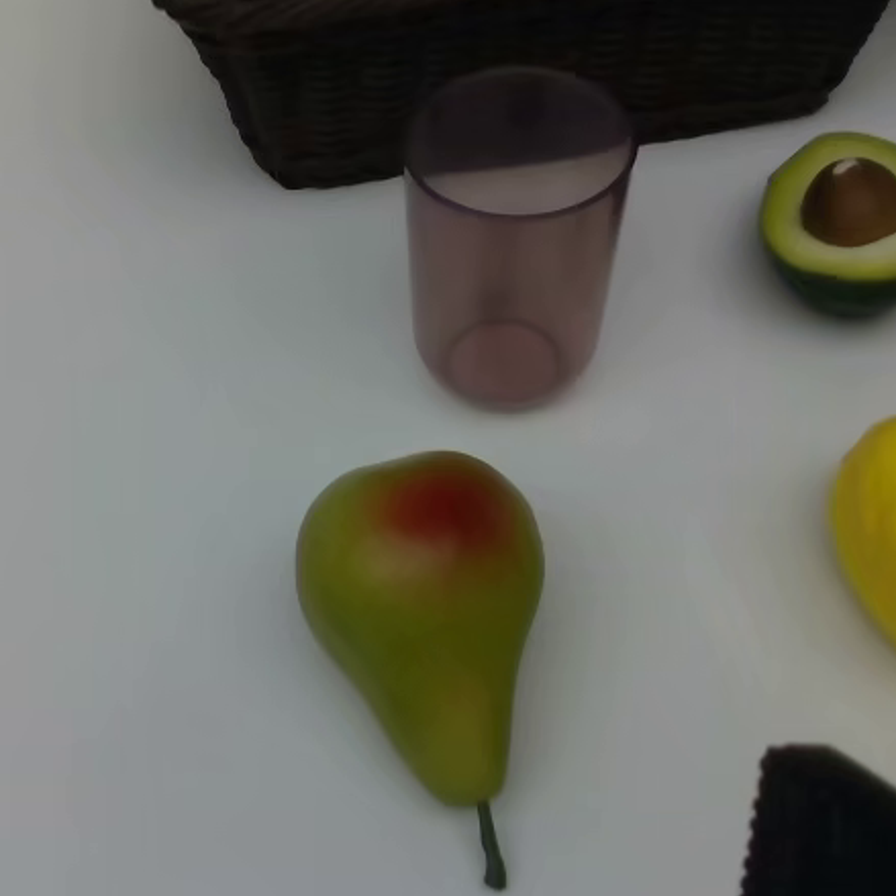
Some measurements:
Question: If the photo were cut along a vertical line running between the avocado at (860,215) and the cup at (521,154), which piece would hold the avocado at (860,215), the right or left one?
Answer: right

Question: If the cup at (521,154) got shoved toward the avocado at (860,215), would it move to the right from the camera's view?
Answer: yes

